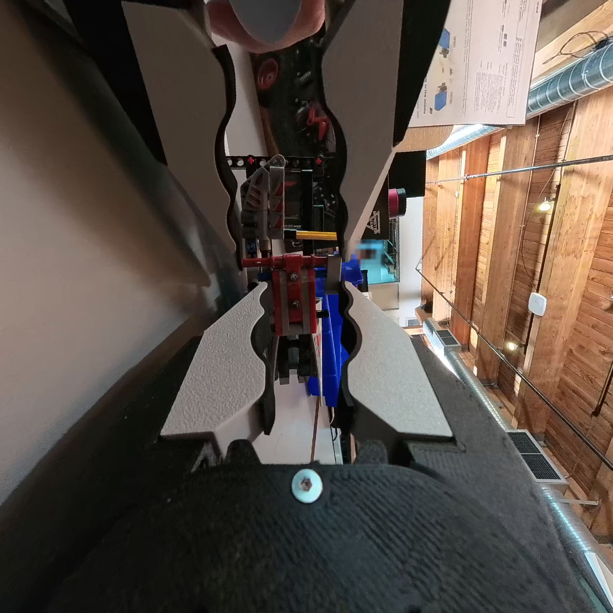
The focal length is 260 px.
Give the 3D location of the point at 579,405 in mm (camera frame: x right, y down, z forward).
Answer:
(3381, 1226, 3180)

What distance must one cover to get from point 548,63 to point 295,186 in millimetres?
3932

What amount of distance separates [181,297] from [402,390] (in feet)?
0.351

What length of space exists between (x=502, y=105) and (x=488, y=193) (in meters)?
5.500

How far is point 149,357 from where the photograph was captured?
10.2cm

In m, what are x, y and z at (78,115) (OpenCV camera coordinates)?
(-0.073, -0.062, 0.083)

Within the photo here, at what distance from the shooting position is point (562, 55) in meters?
2.273

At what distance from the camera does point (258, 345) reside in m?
0.097

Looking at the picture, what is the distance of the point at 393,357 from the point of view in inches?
3.32

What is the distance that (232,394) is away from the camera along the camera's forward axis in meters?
0.072

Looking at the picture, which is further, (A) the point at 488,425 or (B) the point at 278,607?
(A) the point at 488,425

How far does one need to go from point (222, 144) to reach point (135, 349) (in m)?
0.086

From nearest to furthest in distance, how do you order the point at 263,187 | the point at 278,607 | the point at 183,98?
1. the point at 278,607
2. the point at 183,98
3. the point at 263,187

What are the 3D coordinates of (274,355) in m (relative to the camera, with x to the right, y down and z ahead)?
(-0.021, 0.032, 0.168)

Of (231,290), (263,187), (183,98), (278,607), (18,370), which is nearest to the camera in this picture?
(278,607)

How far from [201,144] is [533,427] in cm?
535.3

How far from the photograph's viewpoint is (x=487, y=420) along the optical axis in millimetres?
66

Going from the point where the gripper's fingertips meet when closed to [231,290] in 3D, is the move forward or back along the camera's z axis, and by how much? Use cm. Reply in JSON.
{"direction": "forward", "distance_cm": 2.8}

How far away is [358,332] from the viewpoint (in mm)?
95

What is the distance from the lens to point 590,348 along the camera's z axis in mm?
2967

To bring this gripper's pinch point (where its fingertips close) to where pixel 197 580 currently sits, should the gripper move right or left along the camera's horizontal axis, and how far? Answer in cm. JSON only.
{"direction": "left", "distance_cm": 1.6}

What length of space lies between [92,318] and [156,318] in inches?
1.08

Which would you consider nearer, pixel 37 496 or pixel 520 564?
pixel 520 564

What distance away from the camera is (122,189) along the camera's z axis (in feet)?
0.318

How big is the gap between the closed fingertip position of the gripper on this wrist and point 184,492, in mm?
118

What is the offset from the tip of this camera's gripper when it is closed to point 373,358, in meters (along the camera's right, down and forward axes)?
(0.022, 0.031, -0.069)

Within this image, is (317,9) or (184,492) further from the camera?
(317,9)
